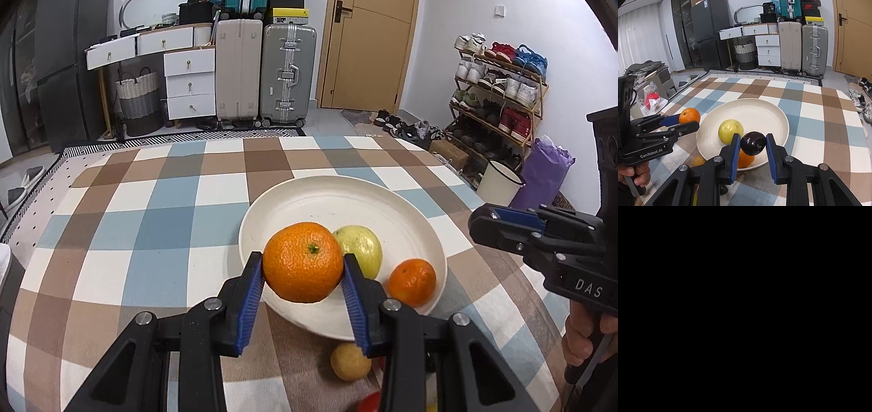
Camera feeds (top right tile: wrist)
### What depth does the camera see the spot at (720, 52) at? No need to be exact. Spell it out.
Two thousand sixty-two millimetres

### Guess how far the spot at (805, 124) is from the lens. No need to be exact. Spell it out.
Two hundred sixty-one millimetres

### What is the distance between the camera and the dark plum at (752, 143)? No need to be exact. Spell it out.
One hundred twelve millimetres

### distance from camera to the spot at (820, 52)? No need to be exact. Spell it out.
One thousand two hundred forty-eight millimetres

### Compared with the spot at (754, 57), is the spot at (748, 129) closer to the camera?
Yes

### Which one is farther, camera-wise: the spot at (759, 203) or the spot at (770, 44)?
The spot at (770, 44)

### Please give distance of the spot at (820, 52) from the dark plum at (752, 143). No need to be exact. Spell it out.
One thousand seven hundred five millimetres

